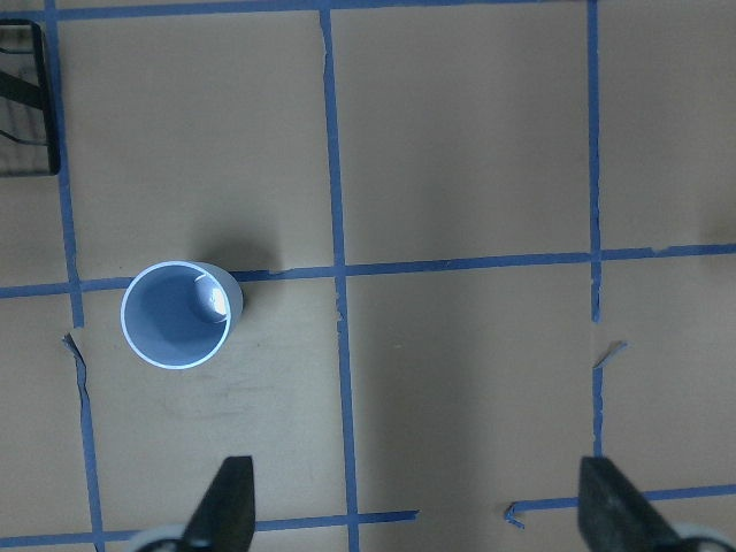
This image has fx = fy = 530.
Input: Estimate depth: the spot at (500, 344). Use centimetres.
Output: 50.2 centimetres
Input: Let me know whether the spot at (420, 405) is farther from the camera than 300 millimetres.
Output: yes
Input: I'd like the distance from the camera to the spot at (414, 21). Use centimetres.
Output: 47.6 centimetres
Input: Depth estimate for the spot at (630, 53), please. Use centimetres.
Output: 48.6 centimetres
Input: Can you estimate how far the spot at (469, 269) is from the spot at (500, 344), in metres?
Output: 0.077 metres
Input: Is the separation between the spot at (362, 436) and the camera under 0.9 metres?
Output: yes
